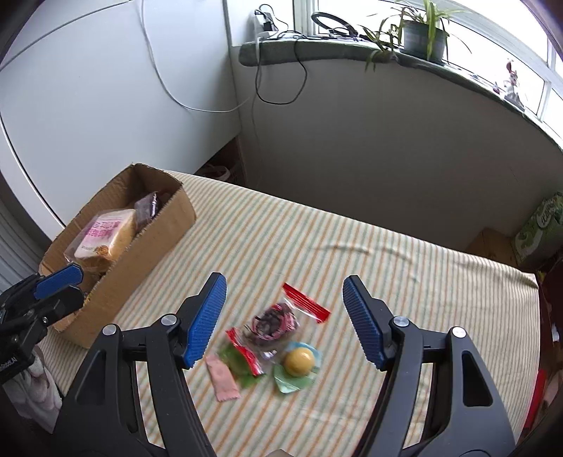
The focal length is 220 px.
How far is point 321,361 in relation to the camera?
170 millimetres

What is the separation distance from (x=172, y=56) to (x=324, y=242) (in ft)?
1.719

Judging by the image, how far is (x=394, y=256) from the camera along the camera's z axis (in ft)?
0.768

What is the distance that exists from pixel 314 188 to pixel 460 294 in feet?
2.004

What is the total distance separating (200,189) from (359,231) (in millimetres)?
247

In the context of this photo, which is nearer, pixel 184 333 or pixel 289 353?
pixel 184 333

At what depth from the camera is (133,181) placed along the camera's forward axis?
1.021ft

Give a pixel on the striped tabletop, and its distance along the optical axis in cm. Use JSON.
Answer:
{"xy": [352, 246], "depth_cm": 24.7}

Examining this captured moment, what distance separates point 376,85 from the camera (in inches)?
16.71

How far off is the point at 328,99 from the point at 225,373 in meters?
0.613

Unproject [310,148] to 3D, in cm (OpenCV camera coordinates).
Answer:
(8.7, -23.0, 64.1)

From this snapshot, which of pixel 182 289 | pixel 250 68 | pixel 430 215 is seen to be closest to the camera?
pixel 182 289

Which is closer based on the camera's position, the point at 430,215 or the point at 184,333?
the point at 184,333

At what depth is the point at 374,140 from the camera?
0.533m

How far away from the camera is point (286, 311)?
0.174m

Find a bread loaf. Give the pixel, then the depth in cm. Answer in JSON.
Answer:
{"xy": [106, 236], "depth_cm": 20.8}

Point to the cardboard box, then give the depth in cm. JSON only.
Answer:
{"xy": [148, 246], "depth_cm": 21.4}

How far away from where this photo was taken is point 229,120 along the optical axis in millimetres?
643

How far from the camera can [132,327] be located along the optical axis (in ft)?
0.610

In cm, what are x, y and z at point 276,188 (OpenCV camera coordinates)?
(-2.3, -13.2, 83.2)
